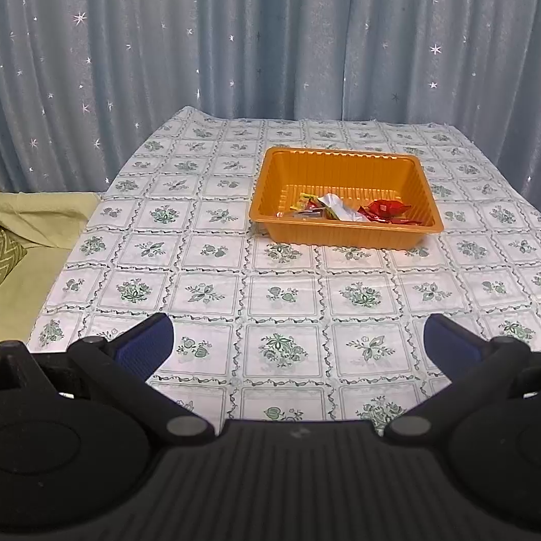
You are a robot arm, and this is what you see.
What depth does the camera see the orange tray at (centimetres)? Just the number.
68.1
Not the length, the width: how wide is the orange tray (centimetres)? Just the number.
27.2
